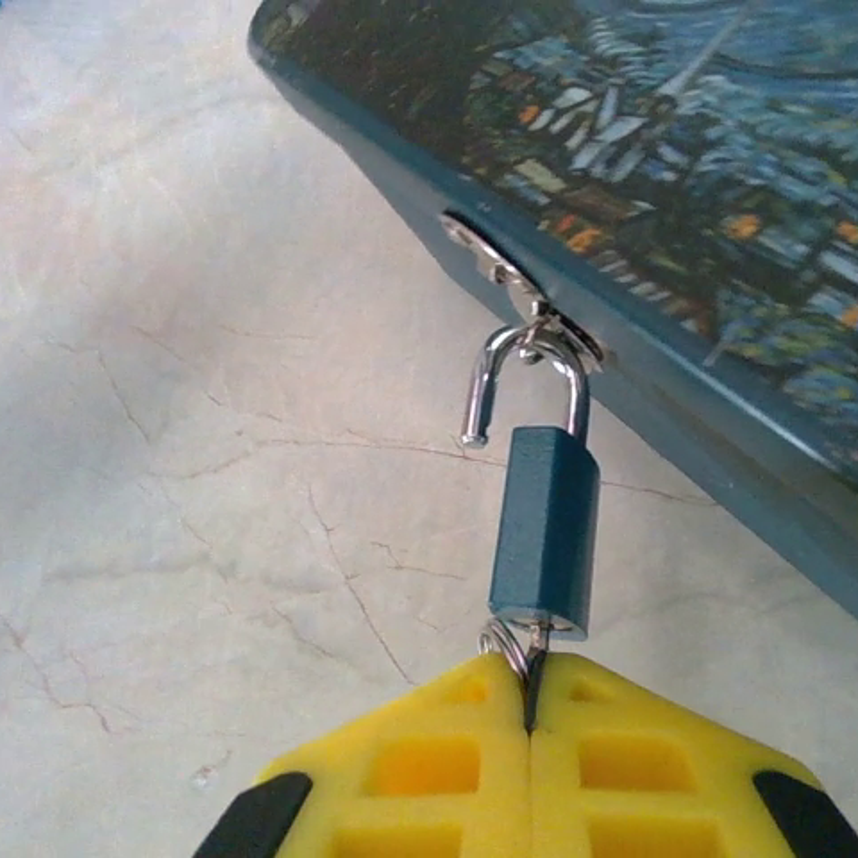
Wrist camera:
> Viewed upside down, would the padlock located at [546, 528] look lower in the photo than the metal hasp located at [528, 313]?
no
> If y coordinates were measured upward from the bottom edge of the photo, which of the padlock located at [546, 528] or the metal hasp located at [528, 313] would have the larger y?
the metal hasp
